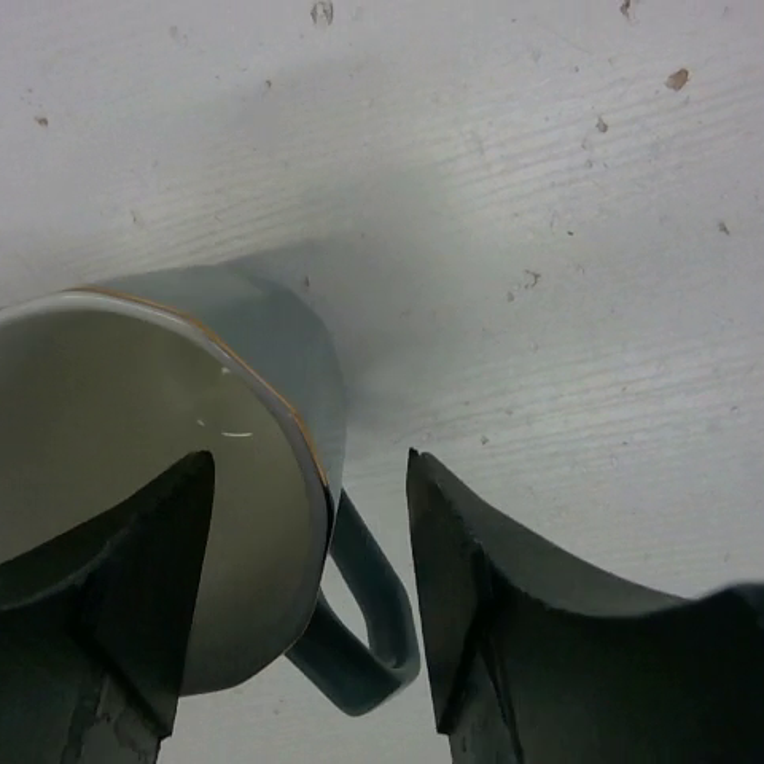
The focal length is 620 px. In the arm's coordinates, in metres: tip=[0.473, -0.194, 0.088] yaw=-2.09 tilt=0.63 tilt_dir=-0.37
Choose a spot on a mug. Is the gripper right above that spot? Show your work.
Mug: pixel (48, 406)
Spot straight below the gripper: (334, 416)
Gap right in the picture: about -0.058 m
Gap up in the picture: about 0.021 m
Picture right, in the arm's axes = (cos(yaw), sin(yaw)) = (cos(-2.09), sin(-2.09)) = (-0.496, -0.868)
Picture up, in the arm's axes = (-sin(yaw), cos(yaw)) = (0.868, -0.496)
Move = gap right * picture right + gap up * picture up = -0.058 * (-0.496, -0.868) + 0.021 * (0.868, -0.496) = (0.047, 0.040) m
Target = tip + move = (0.473, -0.194) + (0.047, 0.040) = (0.520, -0.154) m
Distance to move = sqrt(0.047^2 + 0.040^2) = 0.062 m
Lined up (within 0.02 m)? 0.062 >= 0.02, so no
